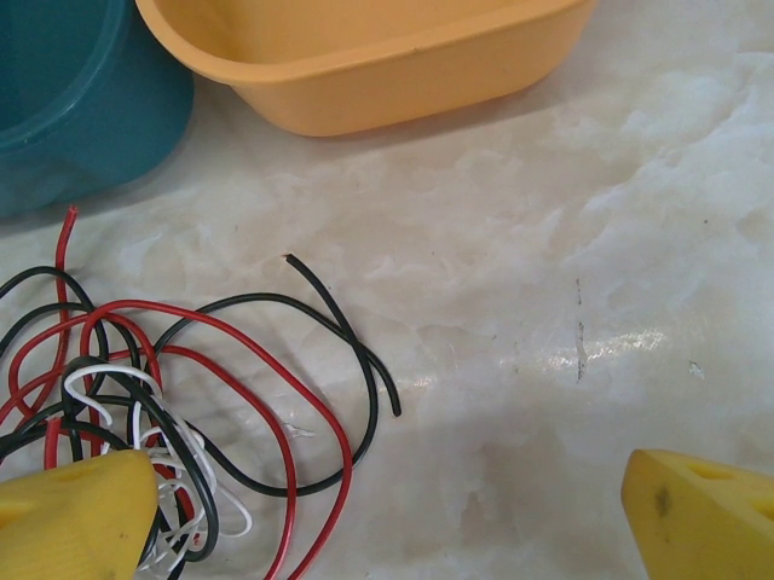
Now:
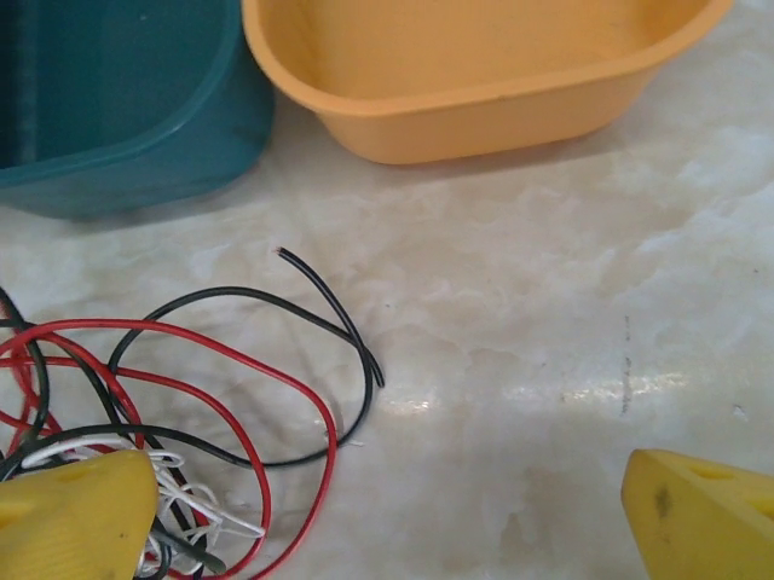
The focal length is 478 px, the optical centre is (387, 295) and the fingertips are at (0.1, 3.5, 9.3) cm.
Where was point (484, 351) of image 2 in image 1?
[433, 327]
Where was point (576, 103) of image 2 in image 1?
[502, 54]
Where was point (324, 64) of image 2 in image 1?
[245, 33]
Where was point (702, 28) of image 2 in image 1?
out of view
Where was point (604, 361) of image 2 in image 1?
[556, 328]
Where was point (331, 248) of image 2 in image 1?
[266, 231]
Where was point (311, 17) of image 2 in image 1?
out of view
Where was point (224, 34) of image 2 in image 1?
[108, 4]
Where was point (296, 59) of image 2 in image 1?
[204, 29]
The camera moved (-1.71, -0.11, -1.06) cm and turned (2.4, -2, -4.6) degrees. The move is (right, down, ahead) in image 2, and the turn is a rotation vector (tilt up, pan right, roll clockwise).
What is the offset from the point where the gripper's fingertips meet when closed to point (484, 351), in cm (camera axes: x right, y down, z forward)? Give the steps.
In image 1: (433, 327)
Lens distortion: small
Corrected for the turn = (433, 327) rotated by (-2.4, 2, 4.6) degrees = (447, 352)
Shift in x = 447 − 484 = -37 px
Pixels from centre = 447 − 387 = 60 px
Depth = (focal length × move right − pixels from centre × move ahead) / shift = (478 × (-1.71) − 60 × (-1.06)) / (-37) = (-817.38 − (-63.6)) / (-37) = -753.78 / (-37) = 20.4 cm
Right of the camera = (x − centre x) × depth / focal length = (484 − 387) × 20.4 / 478 = 4.1 cm
Down from the camera = (y − centre y) × depth / focal length = (351 − 295) × 20.4 / 478 = 2.4 cm
From the fingertips = (right, down, depth) − fingertips = (4.1, 2.4, 20.4) − (0.1, 3.5, 9.3) = (4.0, -1.1, 11.1) cm
Would the fingertips close on that exact spot? no
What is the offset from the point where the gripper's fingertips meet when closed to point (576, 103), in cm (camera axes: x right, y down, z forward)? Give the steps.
In image 1: (502, 54)
Lens distortion: small
Corrected for the turn = (502, 54) rotated by (-2.4, 2, 4.6) degrees = (535, 87)
Shift in x = 535 − 576 = -41 px
Pixels from centre = 535 − 387 = 148 px
Depth = (focal length × move right − pixels from centre × move ahead) / shift = (478 × (-1.71) − 148 × (-1.06)) / (-41) = (-817.38 − (-156.88)) / (-41) = -660.5 / (-41) = 16.1 cm
Right of the camera = (x − centre x) × depth / focal length = (576 − 387) × 16.1 / 478 = 6.4 cm
Down from the camera = (y − centre y) × depth / focal length = (103 − 295) × 16.1 / 478 = -6.5 cm
From the fingertips = (right, down, depth) − fingertips = (6.4, -6.5, 16.1) − (0.1, 3.5, 9.3) = (6.3, -10.0, 6.8) cm
Would the fingertips close on that exact spot? no
